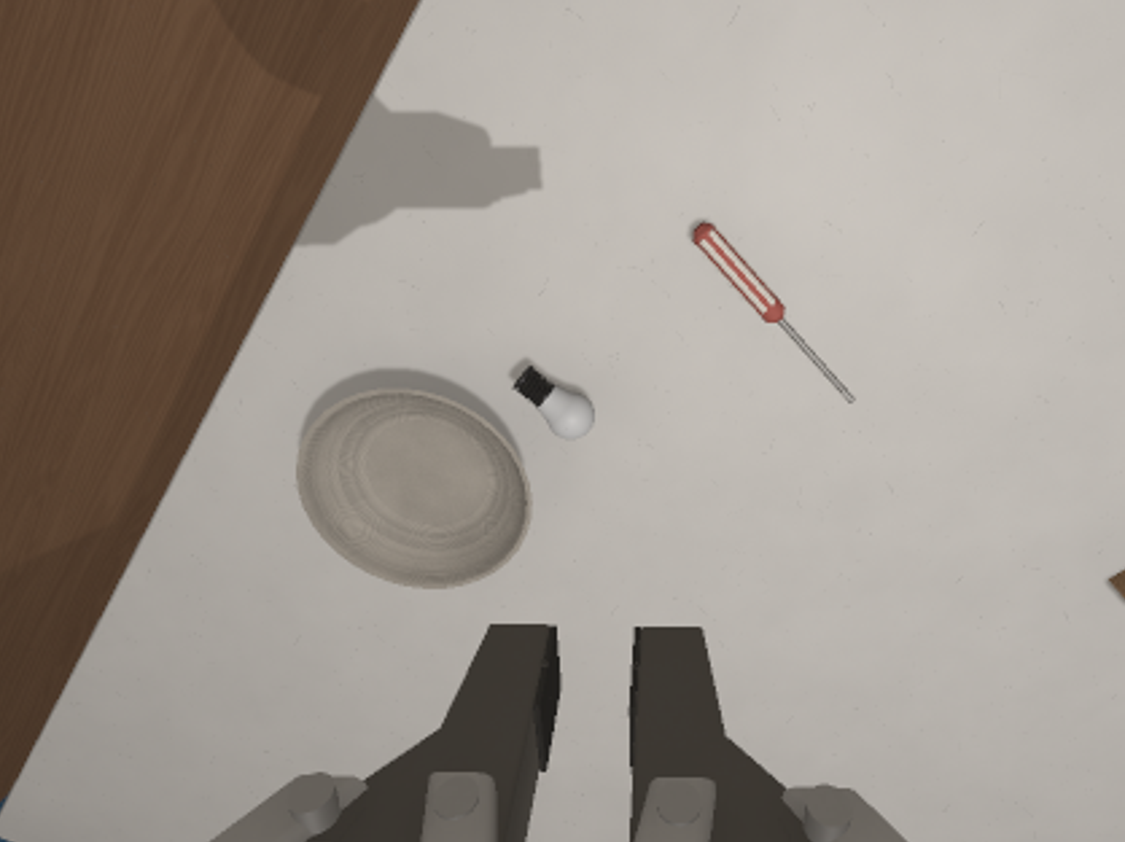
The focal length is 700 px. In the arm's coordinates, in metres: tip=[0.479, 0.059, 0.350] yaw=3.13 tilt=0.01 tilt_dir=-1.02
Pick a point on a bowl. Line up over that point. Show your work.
Bowl: at (413, 488)
Going straight down, the gripper lands at: (652, 235)
Offset right in the image ≈ -0.146 m
Offset up in the image ≈ -0.153 m
Image right, in the arm's axes = (cos(yaw), sin(yaw)) = (cos(3.13), sin(3.13)) = (-1.000, 0.012)
Image up, in the arm's axes = (-sin(yaw), cos(yaw)) = (-0.012, -1.000)
Move = offset right · image right + offset up · image up = -0.146 · (-1.000, 0.012) + (-0.153) · (-0.012, -1.000) = (0.148, 0.151) m
New position = tip + move = (0.479, 0.059) + (0.148, 0.151) = (0.627, 0.210) m
Length of the move = √(0.148² + 0.151²) = 0.211 m
Lined up to begin with (within 0.02 m)? 0.211 ≥ 0.02, so no
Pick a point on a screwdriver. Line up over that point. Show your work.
Screwdriver: at (752, 289)
Going straight down, the gripper lands at: (652, 235)
Offset right in the image ≈ 0.051 m
Offset up in the image ≈ -0.024 m
Image right, in the arm's axes = (cos(yaw), sin(yaw)) = (cos(3.13), sin(3.13)) = (-1.000, 0.012)
Image up, in the arm's axes = (-sin(yaw), cos(yaw)) = (-0.012, -1.000)
Move = offset right · image right + offset up · image up = 0.051 · (-1.000, 0.012) + (-0.024) · (-0.012, -1.000) = (-0.051, 0.025) m
New position = tip + move = (0.479, 0.059) + (-0.051, 0.025) = (0.428, 0.084) m
Length of the move = √((-0.051)² + 0.025²) = 0.057 m
Lined up to begin with (within 0.02 m)? 0.057 ≥ 0.02, so no
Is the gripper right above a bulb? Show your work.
Bulb: at (558, 404)
Going straight down, the gripper lands at: (652, 235)
Offset right in the image ≈ -0.050 m
Offset up in the image ≈ -0.087 m
Image right, in the arm's axes = (cos(yaw), sin(yaw)) = (cos(3.13), sin(3.13)) = (-1.000, 0.012)
Image up, in the arm's axes = (-sin(yaw), cos(yaw)) = (-0.012, -1.000)
Move = offset right · image right + offset up · image up = -0.050 · (-1.000, 0.012) + (-0.087) · (-0.012, -1.000) = (0.051, 0.086) m
New position = tip + move = (0.479, 0.059) + (0.051, 0.086) = (0.530, 0.145) m
Length of the move = √(0.051² + 0.086²) = 0.100 m
Lined up (within 0.02 m)? 0.100 ≥ 0.02, so no
